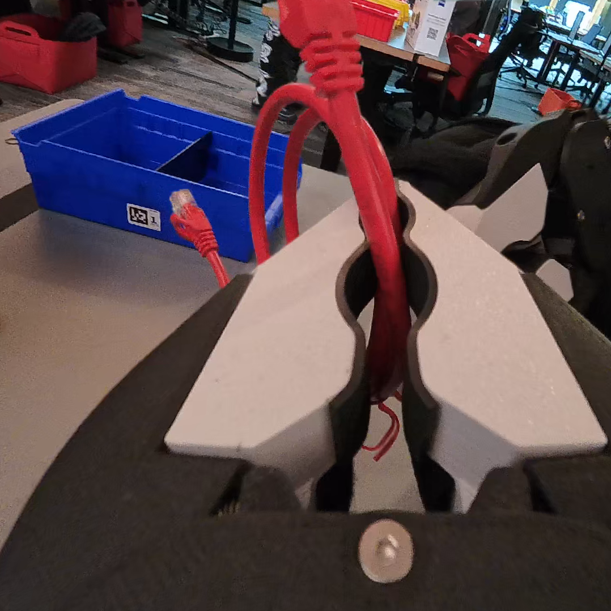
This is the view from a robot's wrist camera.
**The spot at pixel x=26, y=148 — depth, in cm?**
56.4 centimetres

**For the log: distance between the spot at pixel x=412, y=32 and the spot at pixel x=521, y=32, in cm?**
80.8 centimetres

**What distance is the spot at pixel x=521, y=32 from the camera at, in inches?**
78.9 inches

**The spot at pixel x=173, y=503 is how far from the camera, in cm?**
6.6 centimetres

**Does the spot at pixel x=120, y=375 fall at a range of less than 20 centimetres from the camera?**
no

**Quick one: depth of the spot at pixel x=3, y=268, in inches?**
21.5 inches

